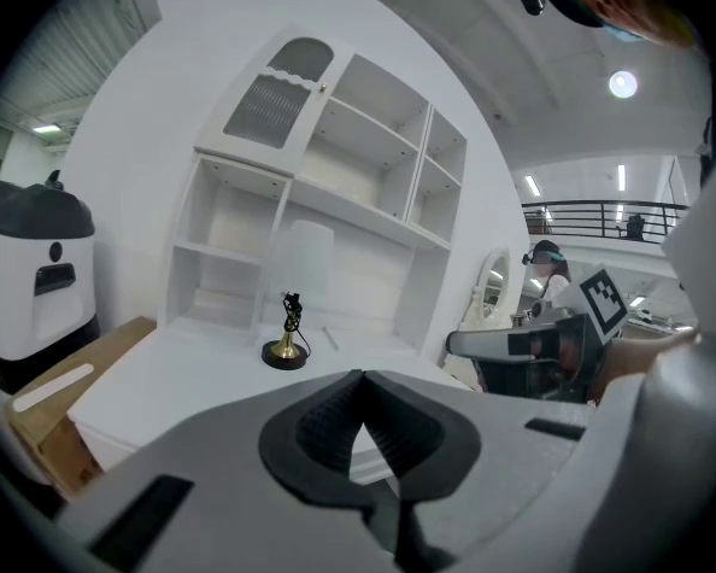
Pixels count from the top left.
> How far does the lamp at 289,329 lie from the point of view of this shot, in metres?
0.469 m
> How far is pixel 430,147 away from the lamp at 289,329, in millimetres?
1202 mm
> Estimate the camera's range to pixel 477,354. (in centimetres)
16.3 cm
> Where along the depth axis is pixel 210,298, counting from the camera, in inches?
23.6 in
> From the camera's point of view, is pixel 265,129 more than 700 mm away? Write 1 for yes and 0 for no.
0
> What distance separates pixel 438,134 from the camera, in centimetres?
76.2 cm
